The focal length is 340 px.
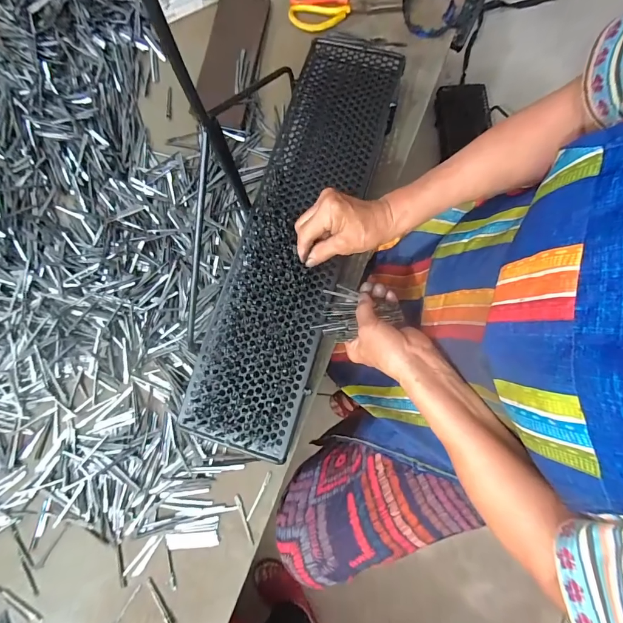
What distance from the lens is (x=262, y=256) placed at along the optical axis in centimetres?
46.0

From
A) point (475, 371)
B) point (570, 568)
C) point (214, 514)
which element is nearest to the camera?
point (570, 568)

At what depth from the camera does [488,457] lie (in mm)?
313

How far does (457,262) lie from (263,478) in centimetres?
38.3

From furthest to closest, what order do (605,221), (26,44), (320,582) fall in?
(26,44), (320,582), (605,221)

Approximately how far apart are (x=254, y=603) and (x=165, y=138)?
3.376 ft

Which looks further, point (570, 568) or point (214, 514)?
point (214, 514)

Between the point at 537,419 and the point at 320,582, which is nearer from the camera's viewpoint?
the point at 537,419

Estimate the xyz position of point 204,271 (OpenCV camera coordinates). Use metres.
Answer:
(-0.162, -0.061, 0.519)

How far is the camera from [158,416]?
1.632 feet

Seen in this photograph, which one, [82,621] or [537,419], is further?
[82,621]

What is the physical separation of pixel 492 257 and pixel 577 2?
141.4 centimetres

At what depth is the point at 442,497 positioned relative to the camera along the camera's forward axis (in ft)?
1.343

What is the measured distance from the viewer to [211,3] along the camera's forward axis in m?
0.623

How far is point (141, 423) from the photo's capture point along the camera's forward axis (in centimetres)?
49.5

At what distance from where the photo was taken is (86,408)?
508 mm

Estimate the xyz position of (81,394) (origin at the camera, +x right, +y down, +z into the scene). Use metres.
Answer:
(-0.344, 0.124, 0.513)

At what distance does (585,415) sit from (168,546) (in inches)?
20.17

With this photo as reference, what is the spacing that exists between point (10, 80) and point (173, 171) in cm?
36.3

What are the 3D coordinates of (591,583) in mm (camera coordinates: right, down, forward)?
(193, 188, 236)

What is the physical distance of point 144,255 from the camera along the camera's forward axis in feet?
1.738

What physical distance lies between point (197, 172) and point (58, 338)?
0.333 m

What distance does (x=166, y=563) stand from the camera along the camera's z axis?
1.525ft
